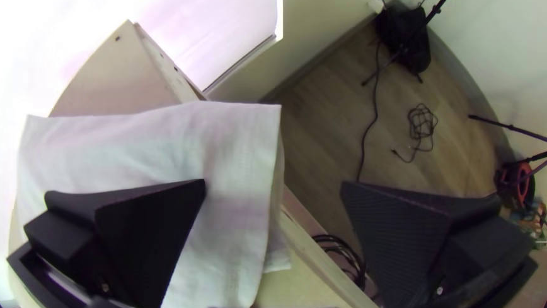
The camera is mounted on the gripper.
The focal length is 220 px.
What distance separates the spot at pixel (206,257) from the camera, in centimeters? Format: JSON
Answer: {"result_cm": 13.0}
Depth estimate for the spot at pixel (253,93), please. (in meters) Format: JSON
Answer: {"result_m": 0.859}
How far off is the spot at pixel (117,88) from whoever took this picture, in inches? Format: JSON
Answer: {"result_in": 6.2}
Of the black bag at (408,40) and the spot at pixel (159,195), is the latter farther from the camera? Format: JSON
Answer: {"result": false}
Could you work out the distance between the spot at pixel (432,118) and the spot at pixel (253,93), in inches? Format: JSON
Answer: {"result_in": 41.1}
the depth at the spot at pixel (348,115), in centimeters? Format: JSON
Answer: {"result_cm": 104.2}
